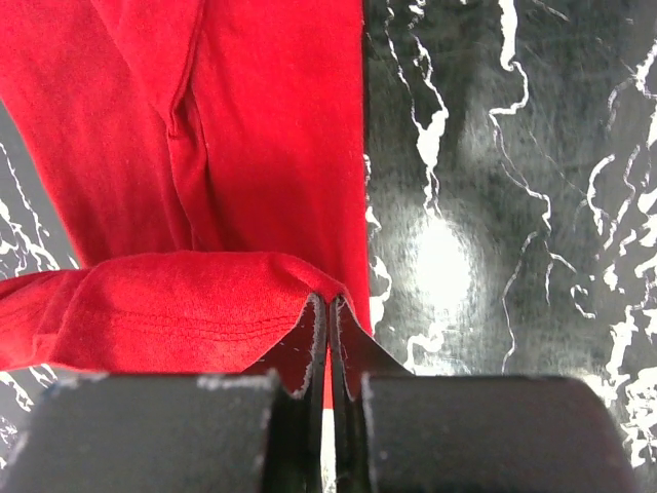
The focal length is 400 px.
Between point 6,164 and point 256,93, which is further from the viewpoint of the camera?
point 6,164

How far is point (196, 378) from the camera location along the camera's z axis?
0.111ft

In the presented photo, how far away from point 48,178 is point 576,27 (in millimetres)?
307

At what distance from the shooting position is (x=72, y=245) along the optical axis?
0.943 ft

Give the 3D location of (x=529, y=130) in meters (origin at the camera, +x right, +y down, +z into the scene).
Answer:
(0.096, -0.059, 0.196)

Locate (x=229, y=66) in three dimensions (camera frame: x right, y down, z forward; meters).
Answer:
(-0.051, -0.092, 0.198)

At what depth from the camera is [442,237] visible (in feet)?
0.748

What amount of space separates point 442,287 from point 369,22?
0.488ft

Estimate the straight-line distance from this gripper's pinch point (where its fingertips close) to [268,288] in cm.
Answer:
2.8

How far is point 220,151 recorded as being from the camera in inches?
8.59

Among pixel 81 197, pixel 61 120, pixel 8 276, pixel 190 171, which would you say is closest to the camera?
pixel 190 171

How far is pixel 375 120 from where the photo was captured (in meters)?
0.209

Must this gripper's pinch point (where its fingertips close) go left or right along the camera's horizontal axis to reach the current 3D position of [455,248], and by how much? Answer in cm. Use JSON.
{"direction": "right", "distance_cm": 7.2}

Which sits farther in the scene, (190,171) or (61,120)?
(61,120)

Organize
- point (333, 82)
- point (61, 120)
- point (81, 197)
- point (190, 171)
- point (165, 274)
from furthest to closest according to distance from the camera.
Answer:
point (81, 197) → point (61, 120) → point (190, 171) → point (333, 82) → point (165, 274)

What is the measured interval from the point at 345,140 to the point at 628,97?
0.132m

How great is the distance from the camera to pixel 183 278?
0.565ft

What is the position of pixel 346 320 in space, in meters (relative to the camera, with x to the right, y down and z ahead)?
(0.004, 0.020, 0.114)

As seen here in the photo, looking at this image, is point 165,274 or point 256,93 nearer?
point 165,274

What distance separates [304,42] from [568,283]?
19.1cm

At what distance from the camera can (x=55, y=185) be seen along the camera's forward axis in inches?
10.19

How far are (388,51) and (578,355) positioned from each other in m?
0.207

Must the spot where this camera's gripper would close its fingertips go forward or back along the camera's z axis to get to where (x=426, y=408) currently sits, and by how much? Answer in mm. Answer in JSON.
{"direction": "back", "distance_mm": 113}

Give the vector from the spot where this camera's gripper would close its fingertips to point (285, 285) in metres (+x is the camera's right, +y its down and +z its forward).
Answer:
(-0.017, -0.006, 0.013)

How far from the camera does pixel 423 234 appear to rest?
0.753 feet

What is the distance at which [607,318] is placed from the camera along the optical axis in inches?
8.98

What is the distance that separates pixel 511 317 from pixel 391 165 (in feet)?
0.384
